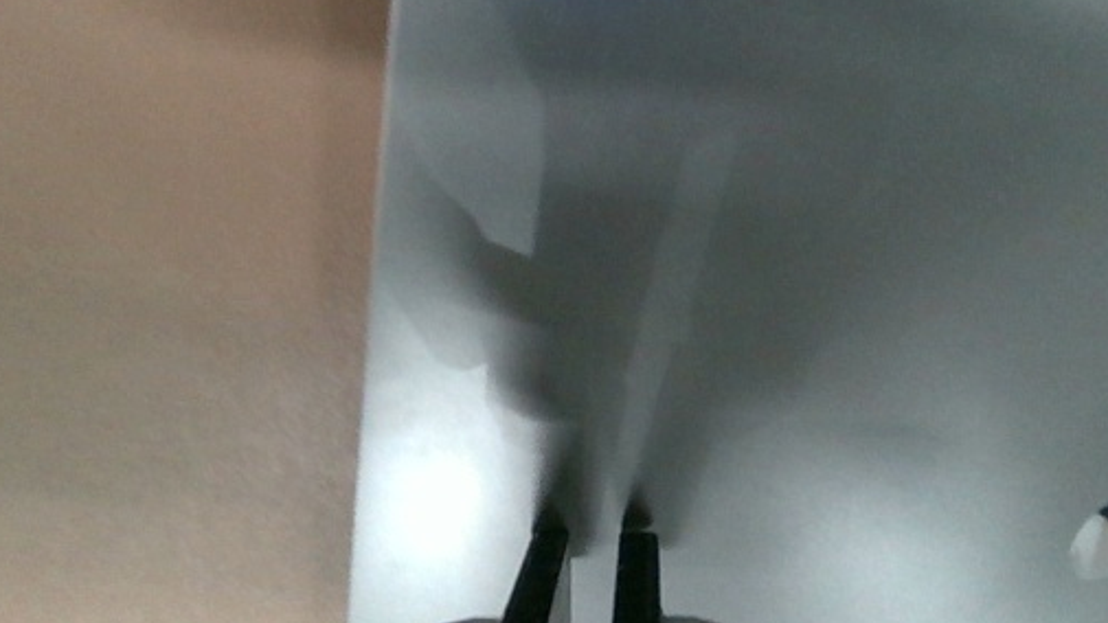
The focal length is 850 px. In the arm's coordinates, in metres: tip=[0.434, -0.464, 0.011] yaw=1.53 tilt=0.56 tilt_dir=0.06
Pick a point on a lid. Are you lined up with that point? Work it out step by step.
Lid: at (856, 211)
Where the gripper would land: (588, 547)
Gap right in the image ~ 0.044 m
Gap up in the image ~ 0.078 m
Image right, in the arm's axes = (cos(yaw), sin(yaw)) = (cos(1.53), sin(1.53)) = (0.041, 0.999)
Image up, in the arm's axes = (-sin(yaw), cos(yaw)) = (-0.999, 0.041)
Move = gap right * image right + gap up * image up = 0.044 * (0.041, 0.999) + 0.078 * (-0.999, 0.041) = (-0.076, 0.047) m
New position = tip + move = (0.434, -0.464) + (-0.076, 0.047) = (0.358, -0.417) m
Distance to move = sqrt((-0.076)**2 + 0.047**2) = 0.089 m
Lined up (within 0.02 m)? 0.089 >= 0.02, so no
